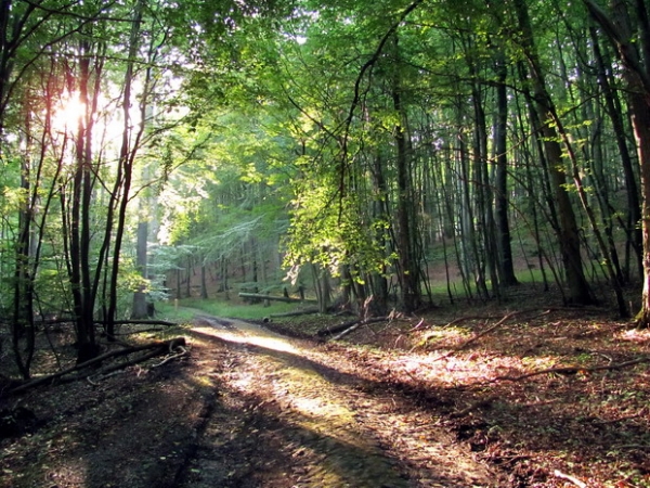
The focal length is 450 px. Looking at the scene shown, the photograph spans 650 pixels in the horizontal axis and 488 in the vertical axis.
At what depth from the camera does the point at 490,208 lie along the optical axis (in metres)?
11.5

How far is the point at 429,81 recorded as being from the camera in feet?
27.5

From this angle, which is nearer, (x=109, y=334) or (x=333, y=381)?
(x=333, y=381)

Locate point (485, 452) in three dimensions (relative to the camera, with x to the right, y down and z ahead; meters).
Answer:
(1.50, 1.94, 4.16)

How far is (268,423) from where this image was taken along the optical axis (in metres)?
5.50

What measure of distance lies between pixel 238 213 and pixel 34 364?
11.7 meters

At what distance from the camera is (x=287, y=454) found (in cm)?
451

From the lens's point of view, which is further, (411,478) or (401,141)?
(401,141)

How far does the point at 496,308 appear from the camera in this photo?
11.6 meters

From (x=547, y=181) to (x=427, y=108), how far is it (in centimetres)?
378

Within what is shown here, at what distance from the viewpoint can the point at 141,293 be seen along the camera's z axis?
19000 millimetres

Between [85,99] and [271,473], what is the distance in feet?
30.3

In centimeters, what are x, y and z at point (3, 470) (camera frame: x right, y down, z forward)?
(-341, 240, 474)

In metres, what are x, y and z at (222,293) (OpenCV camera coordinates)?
(-8.95, 4.31, 39.00)

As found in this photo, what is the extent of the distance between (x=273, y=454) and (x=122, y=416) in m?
2.81

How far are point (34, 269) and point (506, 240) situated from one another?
13307mm

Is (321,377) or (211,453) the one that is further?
(321,377)

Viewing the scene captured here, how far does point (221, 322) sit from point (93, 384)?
10864 mm

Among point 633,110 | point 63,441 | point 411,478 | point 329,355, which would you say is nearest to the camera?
point 411,478

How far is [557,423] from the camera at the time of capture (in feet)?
14.7

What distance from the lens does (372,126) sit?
8.07m

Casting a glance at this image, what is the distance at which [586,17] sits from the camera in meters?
9.49

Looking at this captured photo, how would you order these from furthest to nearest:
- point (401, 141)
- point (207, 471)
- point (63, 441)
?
point (401, 141) → point (63, 441) → point (207, 471)
